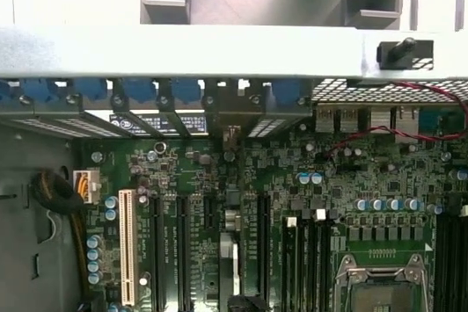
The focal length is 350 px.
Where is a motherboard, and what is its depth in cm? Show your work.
Position in the image: (200, 221)
Endpoints: (88, 238), (437, 245)
Span in pixels = √((437 - 88)² + (245 - 238)²) = 349 px
Physical span ≈ 27.3 cm
Depth = focal length × physical span / span in pixels = 350 × 27.3 / 349 = 27.4 cm
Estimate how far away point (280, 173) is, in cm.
26.7
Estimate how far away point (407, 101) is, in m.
0.231
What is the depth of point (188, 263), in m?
0.267
